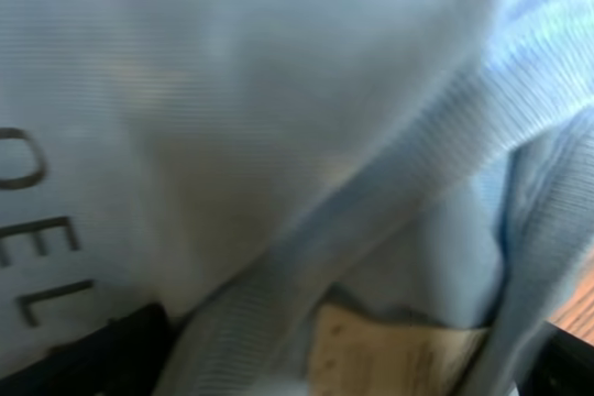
To be level with the cloth at <387, 149>, the gripper must still advance 9mm.
In the plane at right angles to the fingers, the tool must move to align with the small white tag by 10mm right and 3mm down.
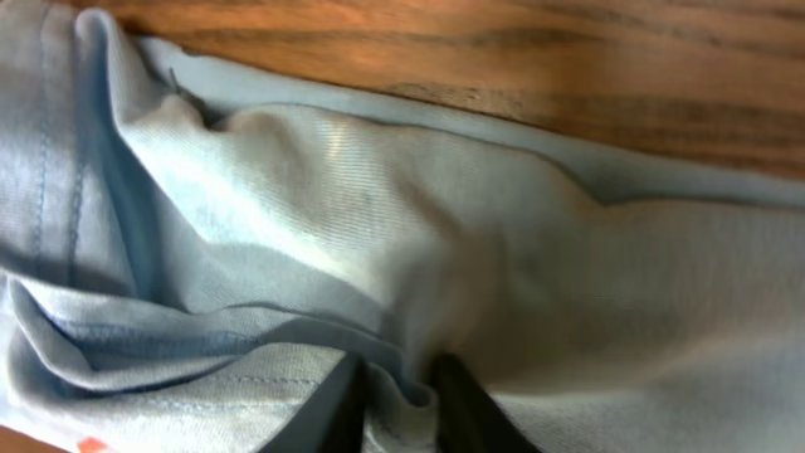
To be level with the cloth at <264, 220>, the gripper must still advance 22mm.
In the plane at right angles to the fingers, the tool must move to align with the cloth by 34mm left and 29mm up.
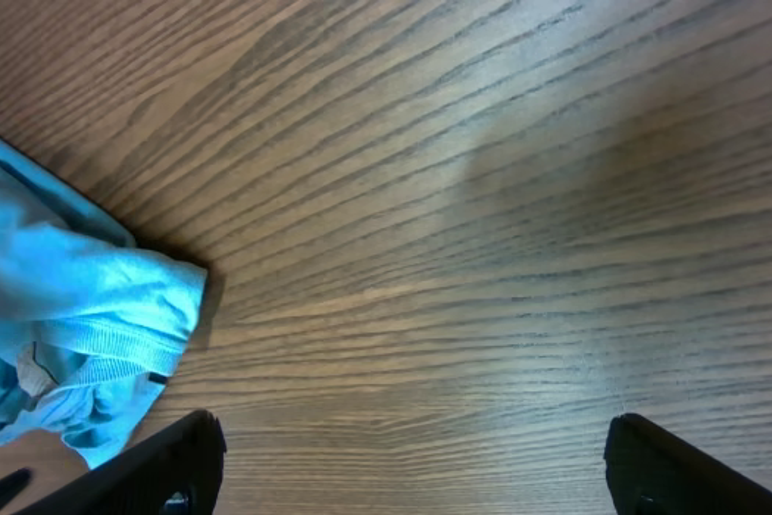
To be level with the blue cloth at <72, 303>, the gripper must still advance 141mm.
